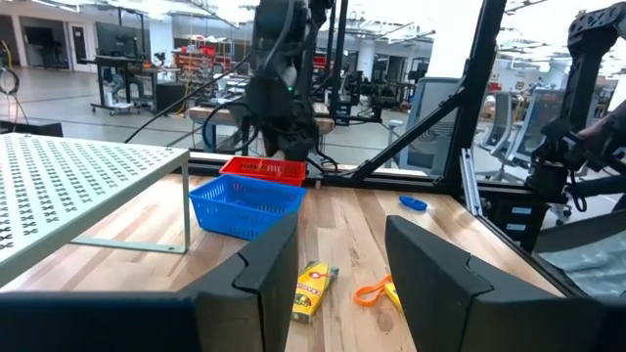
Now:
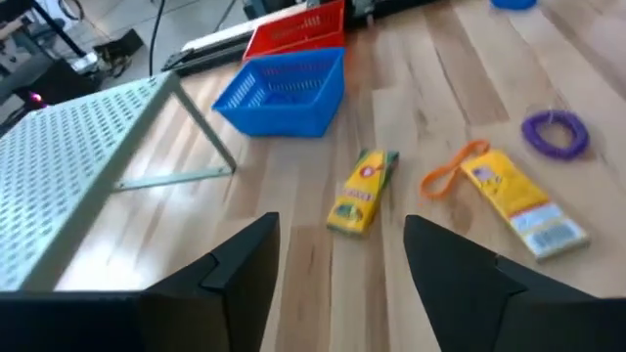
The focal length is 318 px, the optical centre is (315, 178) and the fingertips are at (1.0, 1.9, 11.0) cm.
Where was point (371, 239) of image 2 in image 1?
[314, 327]
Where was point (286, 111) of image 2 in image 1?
[256, 214]
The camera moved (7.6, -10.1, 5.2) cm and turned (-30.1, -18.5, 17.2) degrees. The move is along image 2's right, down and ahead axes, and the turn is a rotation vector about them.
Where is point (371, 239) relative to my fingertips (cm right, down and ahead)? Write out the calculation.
Match in image 1: (314, 327)
Lens distortion: small
Corrected for the turn = (314, 327) rotated by (30.1, 18.5, -17.2) degrees = (435, 133)
Shift in y = 133 − 239 = -106 px
Pixels from centre = 133 − 178 = -45 px
Depth = (focal length × move down − pixels from centre × move ahead) / shift = (318 × (-10.1) − (-45) × 5.2) / (-106) = (-3211.8 − (-234)) / (-106) = -2977.8 / (-106) = 28.1 cm
Right of the camera = (x − centre x) × depth / focal length = (371 − 315) × 28.1 / 318 = 4.9 cm
Down from the camera = (y − centre y) × depth / focal length = (239 − 178) × 28.1 / 318 = 5.4 cm
Offset = (right, down, depth) − fingertips = (4.9, 5.4, 28.1) − (1.0, 1.9, 11.0) = (3.9, 3.5, 17.1) cm
Between the fingers? no
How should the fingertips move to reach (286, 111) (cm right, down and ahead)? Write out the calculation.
Match in image 1: (256, 214)
Lens distortion: small
Corrected for the turn = (256, 214) rotated by (30.1, 18.5, -17.2) degrees = (347, 41)
Shift in y = 41 − 111 = -70 px
Pixels from centre = 41 − 178 = -137 px
Depth = (focal length × move down − pixels from centre × move ahead) / shift = (318 × (-10.1) − (-137) × 5.2) / (-70) = (-3211.8 − (-712.4)) / (-70) = -2499.4 / (-70) = 35.7 cm
Right of the camera = (x − centre x) × depth / focal length = (286 − 315) × 35.7 / 318 = -3.3 cm
Down from the camera = (y − centre y) × depth / focal length = (111 − 178) × 35.7 / 318 = -7.5 cm
Offset = (right, down, depth) − fingertips = (-3.3, -7.5, 35.7) − (1.0, 1.9, 11.0) = (-4.3, -9.4, 24.7) cm
Between the fingers? no
